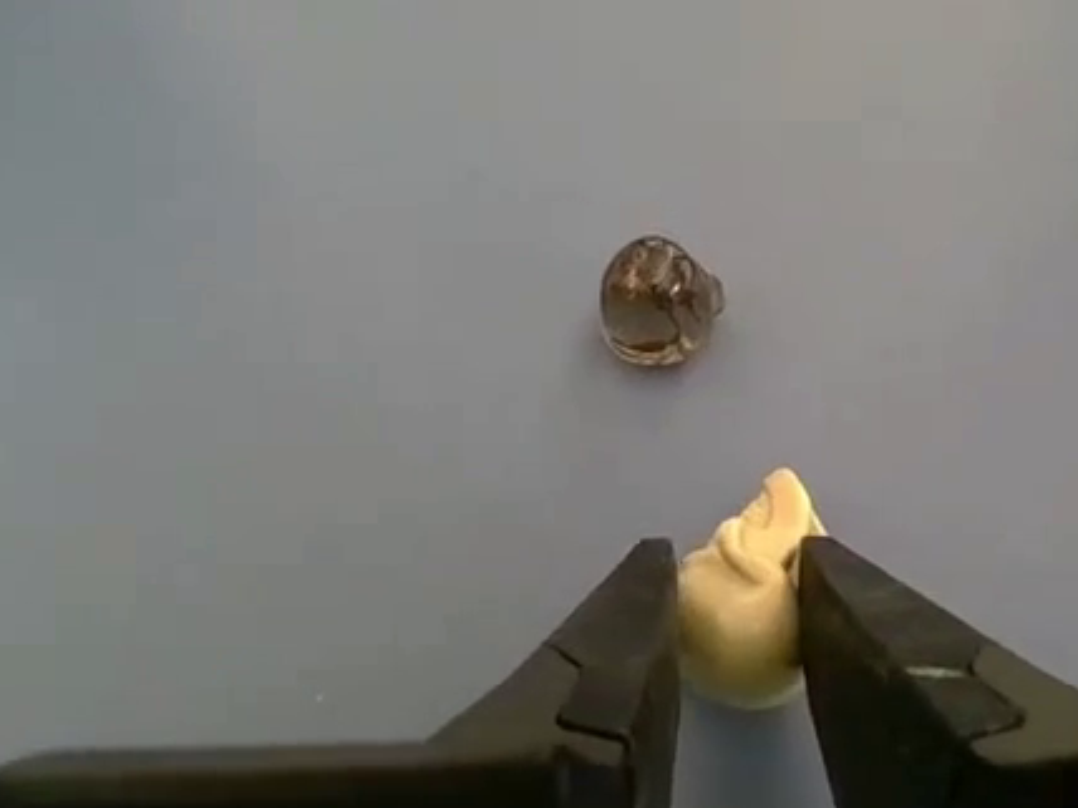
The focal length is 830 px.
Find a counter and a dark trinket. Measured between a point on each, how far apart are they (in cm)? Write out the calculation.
Counter: pixel (154, 300), depth: about 13.7 cm
Dark trinket: pixel (661, 300), depth: about 13.1 cm
Difference in the image plane: about 8.4 cm
Depth difference = 13.7 - 13.1 = 0.6 cm
Distance = sqrt(difference in the image plane^2 + depth difference^2) = sqrt(8.4^2 + 0.6^2) = 8.4 cm
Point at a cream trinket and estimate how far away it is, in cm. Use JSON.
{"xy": [741, 605], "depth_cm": 9.9}
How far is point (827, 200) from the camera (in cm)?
16.6
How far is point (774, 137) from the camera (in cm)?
17.3
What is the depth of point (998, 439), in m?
0.141
